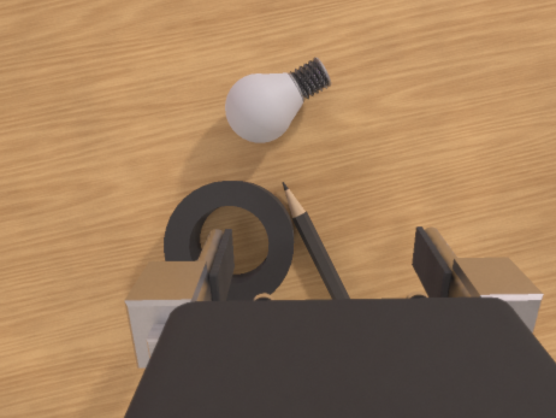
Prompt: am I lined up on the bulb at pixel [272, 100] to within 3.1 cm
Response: No

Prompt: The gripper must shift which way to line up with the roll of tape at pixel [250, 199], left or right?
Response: Looks like left.

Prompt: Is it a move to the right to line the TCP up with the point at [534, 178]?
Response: Yes

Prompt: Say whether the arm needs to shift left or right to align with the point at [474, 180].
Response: It's right for the point at [474, 180].

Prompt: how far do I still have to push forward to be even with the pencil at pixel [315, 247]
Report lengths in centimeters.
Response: Around 3.1 cm forward.

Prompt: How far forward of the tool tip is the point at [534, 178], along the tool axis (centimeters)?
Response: 4.8 cm more.

